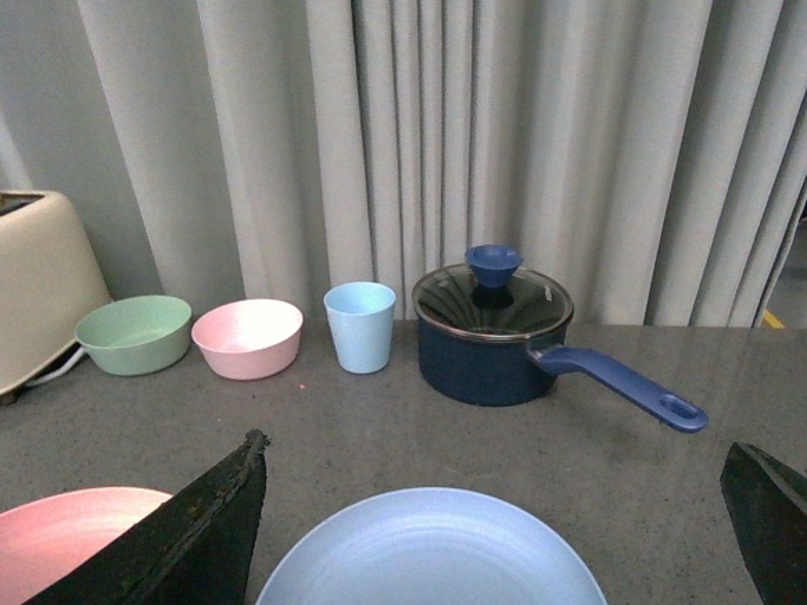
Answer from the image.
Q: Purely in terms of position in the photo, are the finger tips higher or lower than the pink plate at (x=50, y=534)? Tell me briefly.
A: The finger tips are higher in the photo.
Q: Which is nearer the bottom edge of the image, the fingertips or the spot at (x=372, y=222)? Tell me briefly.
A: The fingertips are nearer the bottom of the image than the spot at (x=372, y=222).
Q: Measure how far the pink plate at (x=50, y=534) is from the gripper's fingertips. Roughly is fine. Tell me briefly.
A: Around 44 cm to the pink plate at (x=50, y=534).
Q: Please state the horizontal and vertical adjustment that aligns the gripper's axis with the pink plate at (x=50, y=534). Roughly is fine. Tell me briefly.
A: It's 29 cm left and 26 cm down.
